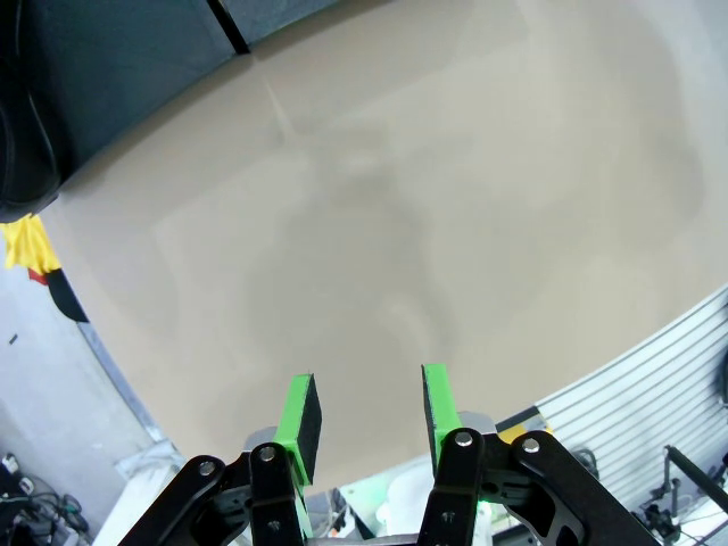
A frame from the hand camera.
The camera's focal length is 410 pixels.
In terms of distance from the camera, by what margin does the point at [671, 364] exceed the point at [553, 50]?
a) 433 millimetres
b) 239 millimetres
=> b) 239 millimetres
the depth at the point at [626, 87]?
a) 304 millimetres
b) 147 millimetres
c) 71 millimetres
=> a) 304 millimetres
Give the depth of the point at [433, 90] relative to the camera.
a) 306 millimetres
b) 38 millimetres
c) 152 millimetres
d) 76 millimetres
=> a) 306 millimetres
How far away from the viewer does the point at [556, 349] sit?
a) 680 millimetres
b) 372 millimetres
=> b) 372 millimetres
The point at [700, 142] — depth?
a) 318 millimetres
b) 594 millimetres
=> a) 318 millimetres
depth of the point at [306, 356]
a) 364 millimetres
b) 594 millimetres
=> a) 364 millimetres
